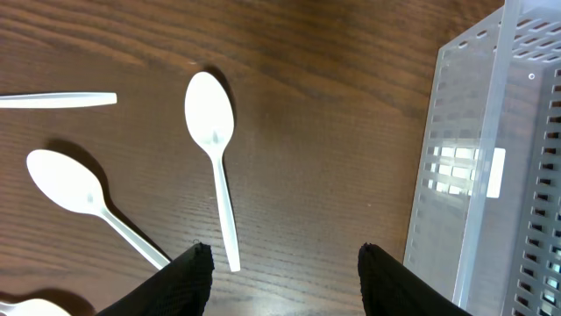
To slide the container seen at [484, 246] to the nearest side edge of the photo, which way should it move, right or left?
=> right
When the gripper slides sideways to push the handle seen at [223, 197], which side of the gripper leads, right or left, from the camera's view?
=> left
